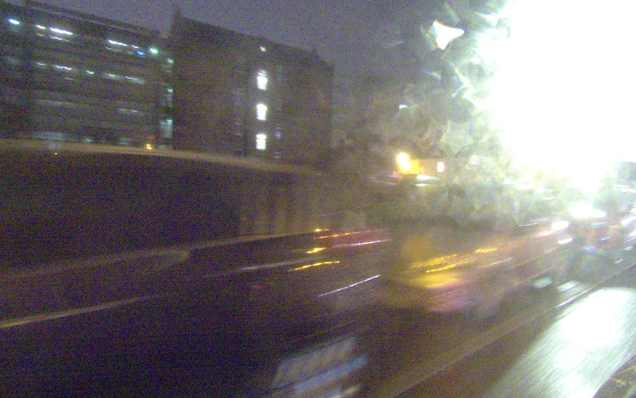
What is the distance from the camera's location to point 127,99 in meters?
40.9

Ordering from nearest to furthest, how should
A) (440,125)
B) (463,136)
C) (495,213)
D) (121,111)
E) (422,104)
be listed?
(495,213)
(440,125)
(422,104)
(121,111)
(463,136)

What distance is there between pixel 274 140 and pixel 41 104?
84.8 feet

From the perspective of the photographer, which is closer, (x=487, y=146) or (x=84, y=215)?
(x=84, y=215)

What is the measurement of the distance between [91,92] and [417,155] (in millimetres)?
51347

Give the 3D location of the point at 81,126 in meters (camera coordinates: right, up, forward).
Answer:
(-23.85, 7.06, 38.56)

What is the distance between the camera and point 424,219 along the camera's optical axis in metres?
5.28

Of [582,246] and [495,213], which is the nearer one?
[495,213]

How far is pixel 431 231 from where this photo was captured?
475 cm

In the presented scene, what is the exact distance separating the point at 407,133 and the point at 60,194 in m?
13.4

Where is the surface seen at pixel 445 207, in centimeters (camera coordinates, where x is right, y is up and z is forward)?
(211, -13, 650)

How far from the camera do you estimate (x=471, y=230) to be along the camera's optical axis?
4.69m

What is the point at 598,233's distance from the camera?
7833 mm

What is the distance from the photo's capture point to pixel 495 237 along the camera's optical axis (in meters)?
4.61

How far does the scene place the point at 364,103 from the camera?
13.3 m

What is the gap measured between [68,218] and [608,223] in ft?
30.8

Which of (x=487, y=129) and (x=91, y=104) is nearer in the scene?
(x=91, y=104)

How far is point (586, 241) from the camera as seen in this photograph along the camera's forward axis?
8.00 meters

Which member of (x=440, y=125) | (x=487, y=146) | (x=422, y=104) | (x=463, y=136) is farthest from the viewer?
(x=463, y=136)

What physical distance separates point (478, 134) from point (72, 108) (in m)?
57.5

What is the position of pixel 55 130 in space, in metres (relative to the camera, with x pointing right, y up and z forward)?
(-25.56, 6.45, 37.16)

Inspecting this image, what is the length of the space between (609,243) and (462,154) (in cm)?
5838

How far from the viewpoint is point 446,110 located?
1434 centimetres
